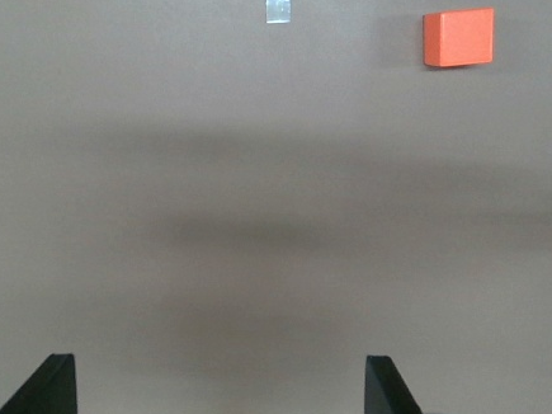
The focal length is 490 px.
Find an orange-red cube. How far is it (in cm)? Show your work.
Position in the image: (458, 36)
Opposite edges: (424, 37), (492, 37)
Apparent span = 492 - 424 = 68 px
Actual span: about 6.2 cm
Depth = focal length * actual span / apparent span = 490 * 6.2 / 68 = 44.7 cm
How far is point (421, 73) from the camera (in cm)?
51.0
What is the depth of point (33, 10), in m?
0.500
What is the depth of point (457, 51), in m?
0.458
